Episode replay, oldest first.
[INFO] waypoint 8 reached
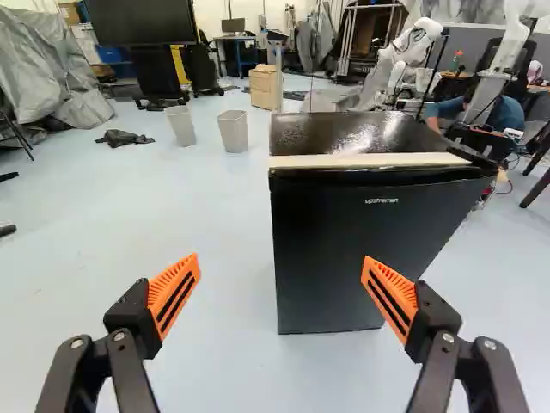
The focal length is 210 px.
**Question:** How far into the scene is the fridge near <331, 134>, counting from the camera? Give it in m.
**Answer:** approximately 0.55 meters

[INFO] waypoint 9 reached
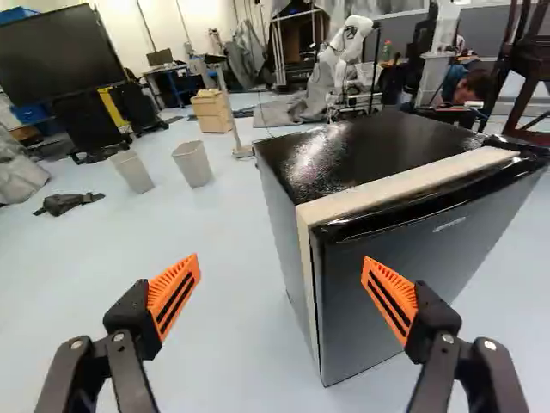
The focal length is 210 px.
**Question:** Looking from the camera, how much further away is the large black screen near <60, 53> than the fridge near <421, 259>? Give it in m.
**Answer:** approximately 2.00 meters

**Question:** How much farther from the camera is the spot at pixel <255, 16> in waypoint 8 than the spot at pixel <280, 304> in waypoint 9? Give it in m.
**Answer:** 4.96 meters

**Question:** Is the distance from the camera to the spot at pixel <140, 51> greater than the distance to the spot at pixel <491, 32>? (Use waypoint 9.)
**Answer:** yep

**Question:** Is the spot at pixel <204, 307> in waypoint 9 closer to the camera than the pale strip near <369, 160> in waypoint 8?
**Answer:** nope

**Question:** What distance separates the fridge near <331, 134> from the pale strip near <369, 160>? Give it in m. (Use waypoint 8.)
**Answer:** approximately 0.16 meters

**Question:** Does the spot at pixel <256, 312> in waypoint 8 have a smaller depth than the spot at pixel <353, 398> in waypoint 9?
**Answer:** nope

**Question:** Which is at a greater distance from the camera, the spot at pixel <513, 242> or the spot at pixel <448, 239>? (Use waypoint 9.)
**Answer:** the spot at pixel <513, 242>

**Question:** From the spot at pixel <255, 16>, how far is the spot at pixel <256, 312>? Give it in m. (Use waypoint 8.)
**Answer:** approximately 8.15 meters

